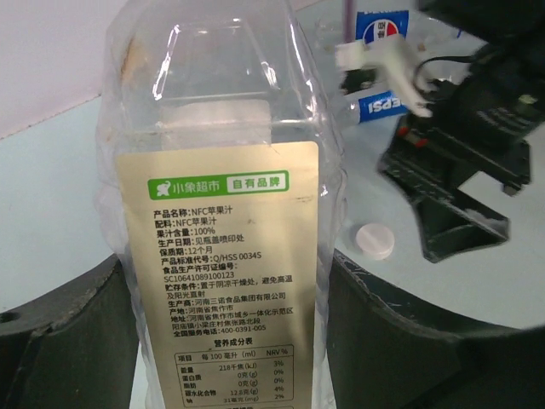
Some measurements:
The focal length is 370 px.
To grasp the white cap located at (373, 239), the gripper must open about 1.6 inches.
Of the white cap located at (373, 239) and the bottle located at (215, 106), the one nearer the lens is the bottle.
